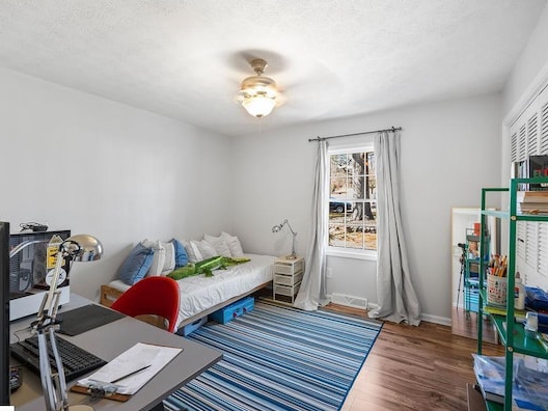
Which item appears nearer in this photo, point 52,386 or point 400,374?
point 52,386

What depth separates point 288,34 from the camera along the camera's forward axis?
73.9 inches

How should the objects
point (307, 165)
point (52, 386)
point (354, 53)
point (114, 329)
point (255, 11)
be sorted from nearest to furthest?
point (52, 386) → point (114, 329) → point (255, 11) → point (354, 53) → point (307, 165)

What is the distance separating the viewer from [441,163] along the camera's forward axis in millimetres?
3080

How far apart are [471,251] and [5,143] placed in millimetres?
4508

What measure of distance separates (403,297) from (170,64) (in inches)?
137

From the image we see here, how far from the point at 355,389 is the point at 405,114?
2.97 meters

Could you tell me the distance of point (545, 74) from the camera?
5.09 feet

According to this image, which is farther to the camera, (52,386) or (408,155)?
(408,155)

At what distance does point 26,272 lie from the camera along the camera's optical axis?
1.56m

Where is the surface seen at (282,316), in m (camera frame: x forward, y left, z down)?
(3.41, -0.12, 1.38)

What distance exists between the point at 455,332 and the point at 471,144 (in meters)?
2.04

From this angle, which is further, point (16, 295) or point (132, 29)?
point (132, 29)

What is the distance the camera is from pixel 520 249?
81.6 inches

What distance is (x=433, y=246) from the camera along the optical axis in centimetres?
314

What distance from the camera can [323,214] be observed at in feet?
12.6

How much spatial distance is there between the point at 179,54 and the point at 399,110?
2563 mm

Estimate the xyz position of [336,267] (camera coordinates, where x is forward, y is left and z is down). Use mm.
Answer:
(3829, -903, 877)

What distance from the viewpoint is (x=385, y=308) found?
3.25 meters

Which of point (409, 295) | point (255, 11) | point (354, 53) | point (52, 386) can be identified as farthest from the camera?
point (409, 295)

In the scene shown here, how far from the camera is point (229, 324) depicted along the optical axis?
3196mm

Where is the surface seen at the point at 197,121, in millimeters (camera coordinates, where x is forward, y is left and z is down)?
(3996, 1093, -1213)

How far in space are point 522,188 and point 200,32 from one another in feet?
6.86
